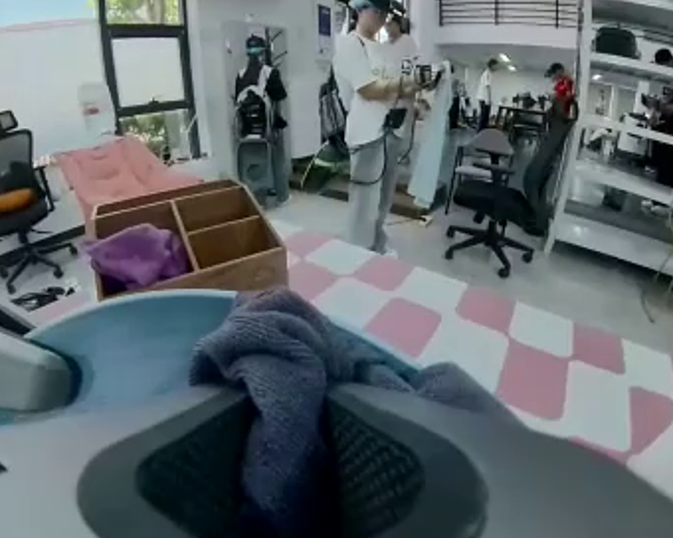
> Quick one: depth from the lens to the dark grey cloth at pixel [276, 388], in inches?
3.3 in
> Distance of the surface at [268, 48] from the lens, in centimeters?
241.7 cm
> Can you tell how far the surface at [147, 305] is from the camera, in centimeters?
10.8 cm
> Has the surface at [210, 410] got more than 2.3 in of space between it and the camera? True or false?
true
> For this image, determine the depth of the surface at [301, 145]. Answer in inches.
139.3 in
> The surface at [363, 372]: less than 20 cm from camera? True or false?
true
